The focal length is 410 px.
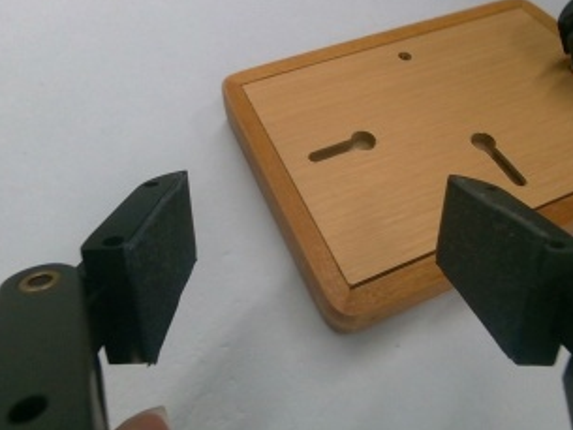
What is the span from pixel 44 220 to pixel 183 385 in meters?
0.090

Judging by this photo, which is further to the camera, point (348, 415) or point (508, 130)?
point (508, 130)

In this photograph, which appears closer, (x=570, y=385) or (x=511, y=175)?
(x=570, y=385)

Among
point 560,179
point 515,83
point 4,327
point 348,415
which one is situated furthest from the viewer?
point 515,83

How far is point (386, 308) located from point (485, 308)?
4.6 cm

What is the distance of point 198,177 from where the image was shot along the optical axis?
17.7cm

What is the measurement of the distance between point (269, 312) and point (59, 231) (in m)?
0.091

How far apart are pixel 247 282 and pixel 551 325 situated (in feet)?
0.326

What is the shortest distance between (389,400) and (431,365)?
1.9cm

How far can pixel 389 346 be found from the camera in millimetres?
138

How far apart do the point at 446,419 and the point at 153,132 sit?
16.5cm

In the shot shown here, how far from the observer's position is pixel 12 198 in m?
0.171

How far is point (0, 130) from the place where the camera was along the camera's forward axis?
0.629ft

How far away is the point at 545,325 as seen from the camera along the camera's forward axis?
75 mm

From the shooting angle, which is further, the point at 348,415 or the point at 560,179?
the point at 560,179

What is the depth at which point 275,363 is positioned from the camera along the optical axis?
13.5cm

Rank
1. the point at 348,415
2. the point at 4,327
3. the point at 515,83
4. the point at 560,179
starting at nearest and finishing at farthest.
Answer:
the point at 4,327 < the point at 348,415 < the point at 560,179 < the point at 515,83

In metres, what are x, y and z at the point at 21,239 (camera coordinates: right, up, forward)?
(-0.104, -0.010, 0.160)

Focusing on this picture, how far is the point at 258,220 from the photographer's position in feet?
0.543

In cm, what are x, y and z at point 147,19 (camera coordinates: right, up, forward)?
(-8.3, 11.6, 24.1)

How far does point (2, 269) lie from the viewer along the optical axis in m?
0.153

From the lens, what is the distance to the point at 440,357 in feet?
0.445

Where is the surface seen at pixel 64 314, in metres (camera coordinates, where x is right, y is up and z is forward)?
(-0.034, -0.015, 0.063)
